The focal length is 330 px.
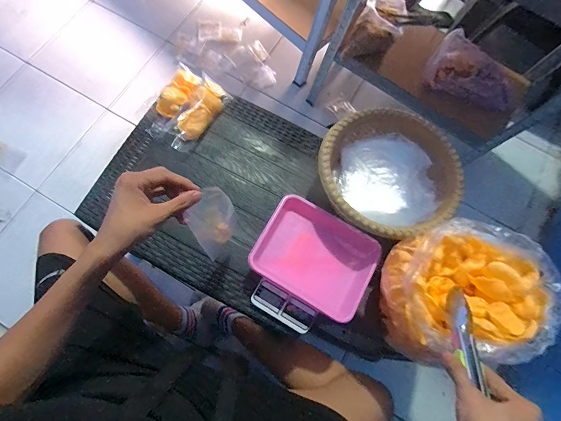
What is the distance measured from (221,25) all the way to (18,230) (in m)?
1.193

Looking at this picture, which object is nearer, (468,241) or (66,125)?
(468,241)

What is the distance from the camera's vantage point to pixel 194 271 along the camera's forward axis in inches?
26.71

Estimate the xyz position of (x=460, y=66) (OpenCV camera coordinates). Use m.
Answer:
(0.558, -0.455, 1.099)

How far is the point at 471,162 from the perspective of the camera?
3.831 ft

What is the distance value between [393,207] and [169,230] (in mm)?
483

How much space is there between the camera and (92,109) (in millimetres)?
1243

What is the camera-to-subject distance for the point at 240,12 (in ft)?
5.018

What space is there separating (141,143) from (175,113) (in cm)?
10.8

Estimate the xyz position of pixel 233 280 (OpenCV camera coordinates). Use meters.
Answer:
(-0.101, 0.147, 0.679)

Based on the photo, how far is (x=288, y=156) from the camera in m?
0.793

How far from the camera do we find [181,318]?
2.840 feet

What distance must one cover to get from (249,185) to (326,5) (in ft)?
2.289

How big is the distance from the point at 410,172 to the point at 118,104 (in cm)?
117.4

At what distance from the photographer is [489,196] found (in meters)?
1.596

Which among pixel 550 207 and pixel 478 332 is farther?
pixel 550 207

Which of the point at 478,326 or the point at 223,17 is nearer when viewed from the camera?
the point at 478,326

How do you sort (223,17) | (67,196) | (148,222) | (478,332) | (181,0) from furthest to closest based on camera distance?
(181,0), (223,17), (67,196), (478,332), (148,222)

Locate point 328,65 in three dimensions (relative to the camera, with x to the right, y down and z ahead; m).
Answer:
(0.163, -0.515, 1.179)

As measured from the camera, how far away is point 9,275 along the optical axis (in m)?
1.045

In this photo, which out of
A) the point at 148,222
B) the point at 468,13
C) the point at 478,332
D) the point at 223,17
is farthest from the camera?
the point at 223,17

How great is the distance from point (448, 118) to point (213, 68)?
914 millimetres

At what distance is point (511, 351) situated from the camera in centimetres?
53.4
